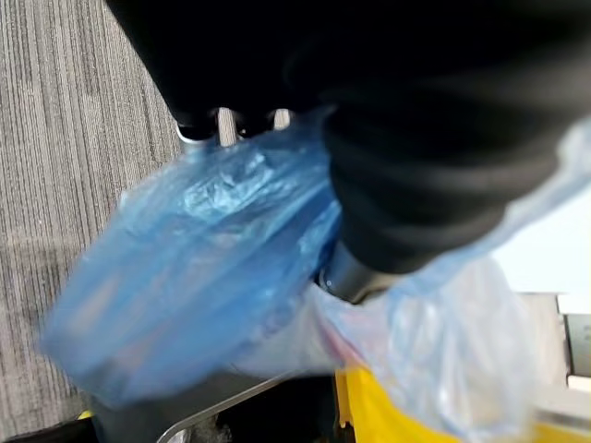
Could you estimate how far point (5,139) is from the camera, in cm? 44.2
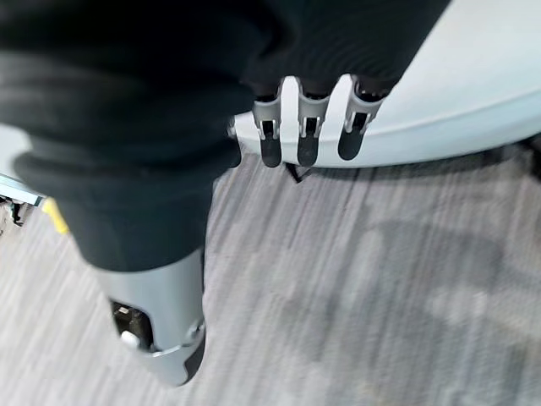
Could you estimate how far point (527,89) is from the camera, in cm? 30.0
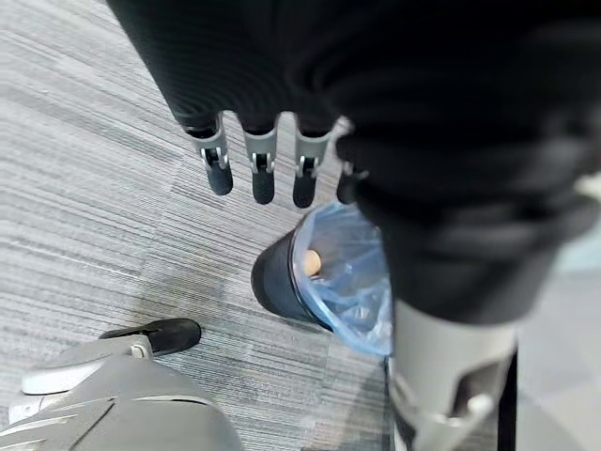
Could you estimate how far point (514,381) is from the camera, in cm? 89.5
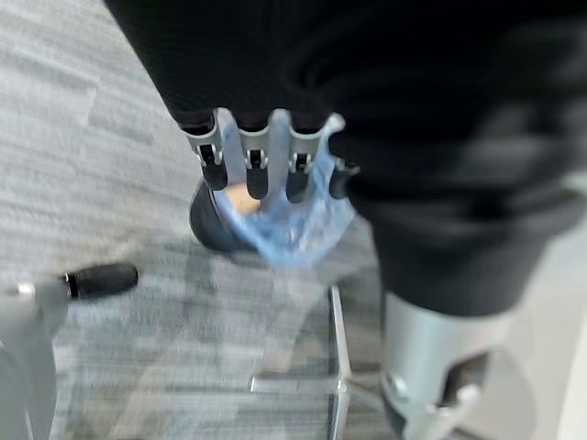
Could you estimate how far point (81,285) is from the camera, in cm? 48.1
